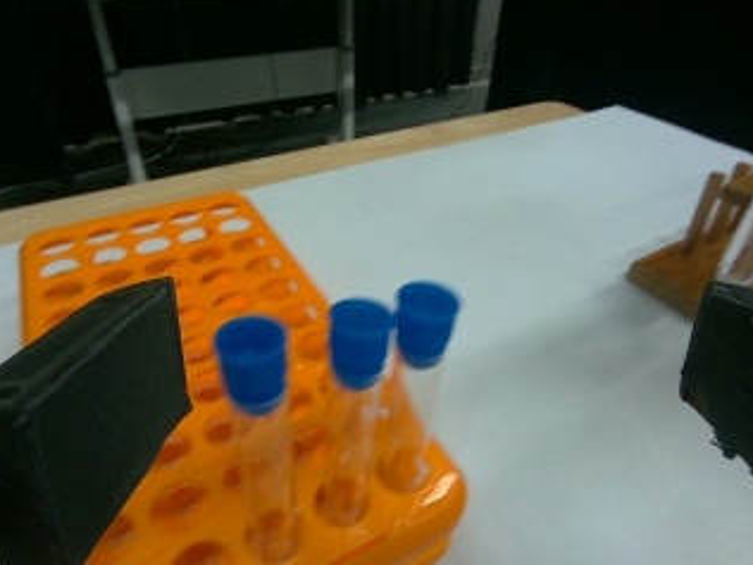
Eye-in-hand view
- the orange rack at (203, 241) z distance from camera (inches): 11.1
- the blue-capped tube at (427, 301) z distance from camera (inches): 5.2
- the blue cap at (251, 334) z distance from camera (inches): 4.6
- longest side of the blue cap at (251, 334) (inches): 0.8
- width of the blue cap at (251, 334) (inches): 0.5
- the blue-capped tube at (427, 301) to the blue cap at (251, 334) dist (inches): 1.8
